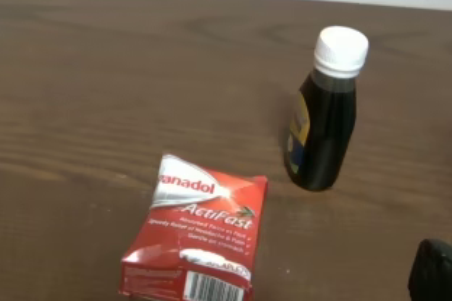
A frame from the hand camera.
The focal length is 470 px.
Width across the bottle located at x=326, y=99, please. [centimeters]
Roughly 3.6cm.
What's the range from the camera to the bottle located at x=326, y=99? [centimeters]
28.5cm from the camera.
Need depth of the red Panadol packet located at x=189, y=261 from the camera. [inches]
9.5in.
